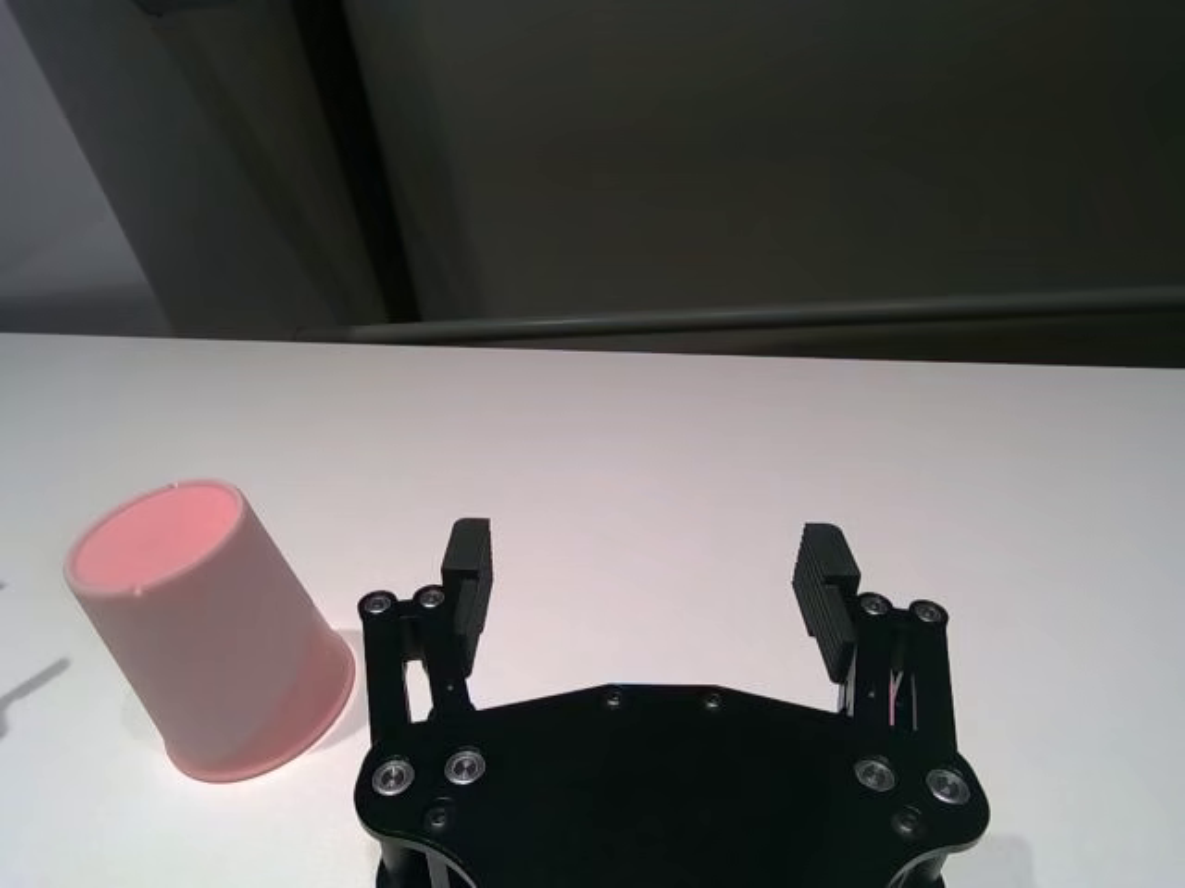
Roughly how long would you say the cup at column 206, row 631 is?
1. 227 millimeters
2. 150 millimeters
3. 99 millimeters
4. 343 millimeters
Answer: 3
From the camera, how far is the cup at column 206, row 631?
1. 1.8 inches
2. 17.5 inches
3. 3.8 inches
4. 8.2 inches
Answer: 4
